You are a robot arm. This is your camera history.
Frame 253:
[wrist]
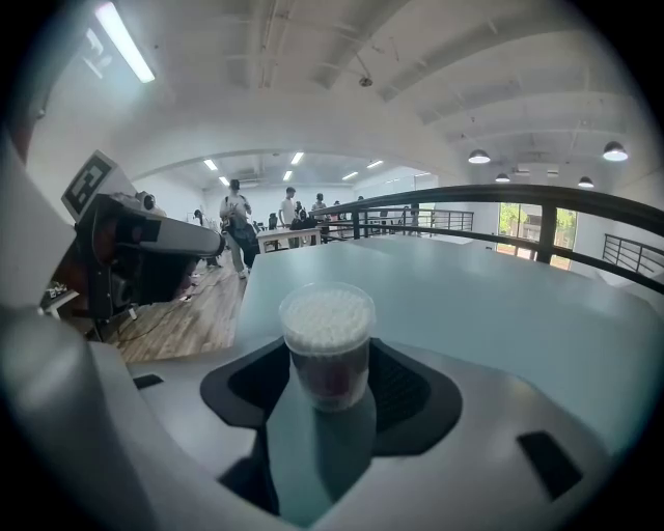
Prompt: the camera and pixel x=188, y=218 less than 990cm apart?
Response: Yes

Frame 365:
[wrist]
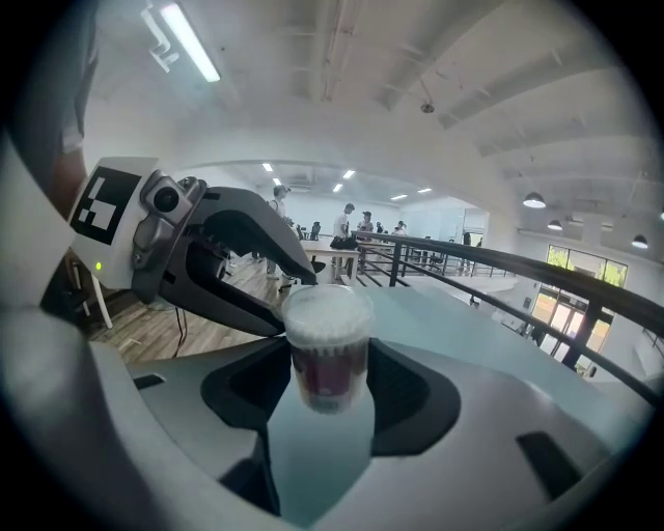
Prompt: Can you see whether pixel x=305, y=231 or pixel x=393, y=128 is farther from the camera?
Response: Pixel x=305, y=231

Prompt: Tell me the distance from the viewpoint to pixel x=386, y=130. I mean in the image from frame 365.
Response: About 245cm

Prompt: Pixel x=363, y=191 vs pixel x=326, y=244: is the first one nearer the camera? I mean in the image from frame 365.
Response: No

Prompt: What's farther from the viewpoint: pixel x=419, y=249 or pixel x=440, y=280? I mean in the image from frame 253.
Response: Pixel x=419, y=249

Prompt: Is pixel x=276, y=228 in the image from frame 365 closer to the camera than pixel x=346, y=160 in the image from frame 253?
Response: Yes

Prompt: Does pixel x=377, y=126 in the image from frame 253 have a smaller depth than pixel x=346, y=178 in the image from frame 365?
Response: Yes

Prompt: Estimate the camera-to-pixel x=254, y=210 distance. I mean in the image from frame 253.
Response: About 536cm

